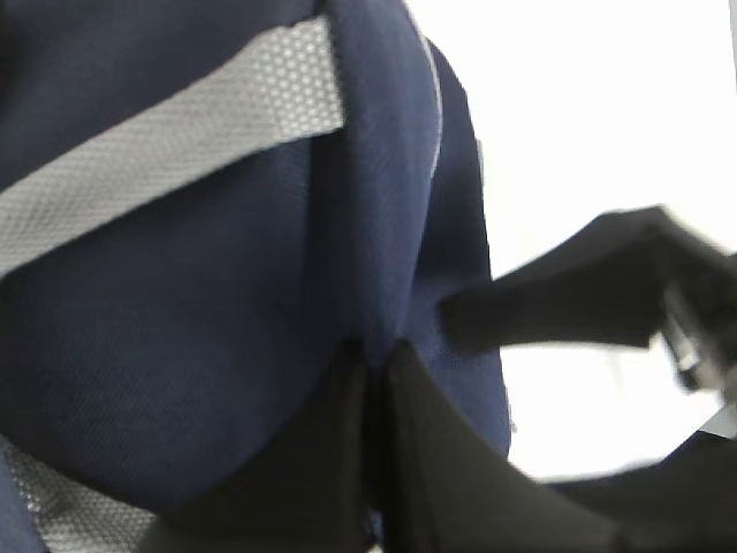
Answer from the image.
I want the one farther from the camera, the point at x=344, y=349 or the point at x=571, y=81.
The point at x=571, y=81.
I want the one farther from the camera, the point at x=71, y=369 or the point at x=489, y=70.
The point at x=489, y=70.
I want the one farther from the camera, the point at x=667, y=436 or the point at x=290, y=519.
The point at x=667, y=436.
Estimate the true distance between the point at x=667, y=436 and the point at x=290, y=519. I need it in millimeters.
Roughly 675 mm.
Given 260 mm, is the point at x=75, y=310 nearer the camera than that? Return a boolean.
True
